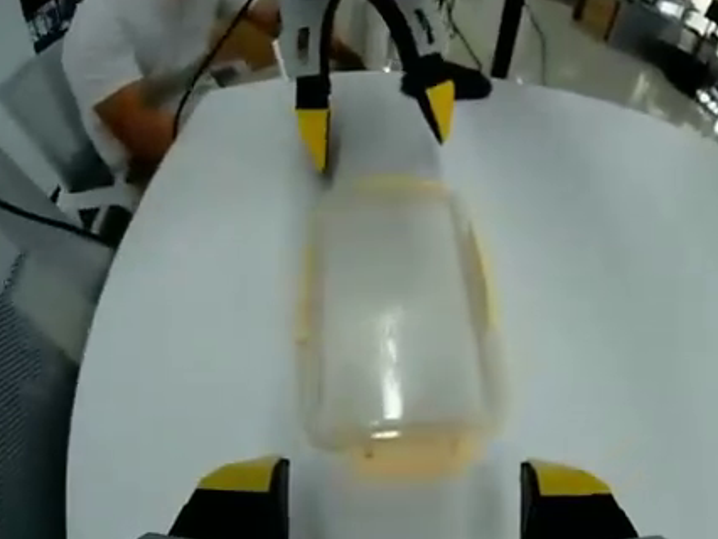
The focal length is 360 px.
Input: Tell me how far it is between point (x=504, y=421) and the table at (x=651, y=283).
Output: approx. 16.9 cm
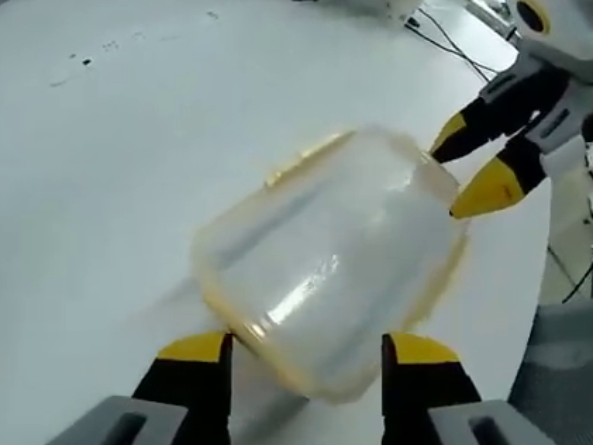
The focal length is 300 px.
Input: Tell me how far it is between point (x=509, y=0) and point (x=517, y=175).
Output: approx. 11.9 cm
